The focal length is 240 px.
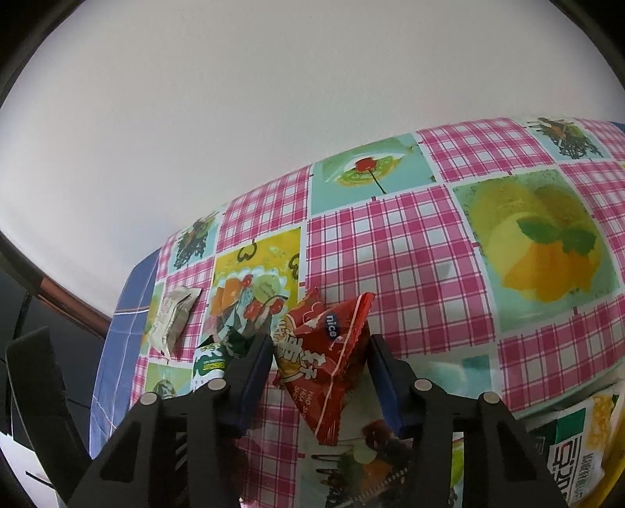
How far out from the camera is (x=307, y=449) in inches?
4.86

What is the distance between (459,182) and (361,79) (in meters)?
0.139

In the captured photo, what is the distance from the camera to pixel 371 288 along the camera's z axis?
0.157 metres

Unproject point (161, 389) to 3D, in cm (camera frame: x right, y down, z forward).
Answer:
(-18.3, 13.4, 21.5)

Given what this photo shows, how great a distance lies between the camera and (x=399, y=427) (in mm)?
64

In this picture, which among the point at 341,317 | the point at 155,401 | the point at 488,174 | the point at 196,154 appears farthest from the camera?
the point at 196,154

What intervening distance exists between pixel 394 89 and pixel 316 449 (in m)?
0.309

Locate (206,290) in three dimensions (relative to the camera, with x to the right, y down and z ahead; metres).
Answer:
(-0.124, 0.016, 0.249)

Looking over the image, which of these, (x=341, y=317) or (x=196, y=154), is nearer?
(x=341, y=317)

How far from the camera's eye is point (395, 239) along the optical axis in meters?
0.163

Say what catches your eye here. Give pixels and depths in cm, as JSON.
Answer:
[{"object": "red snack packet", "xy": [326, 360], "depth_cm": 10.6}]

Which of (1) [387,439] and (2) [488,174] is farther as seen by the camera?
(2) [488,174]

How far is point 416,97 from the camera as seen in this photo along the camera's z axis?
7.06 inches

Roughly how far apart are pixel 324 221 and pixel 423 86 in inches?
7.02

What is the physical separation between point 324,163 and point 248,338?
193mm

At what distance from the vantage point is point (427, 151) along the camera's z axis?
7.32 inches

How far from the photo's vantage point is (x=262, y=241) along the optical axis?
0.230m

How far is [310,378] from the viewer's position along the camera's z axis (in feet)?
0.347
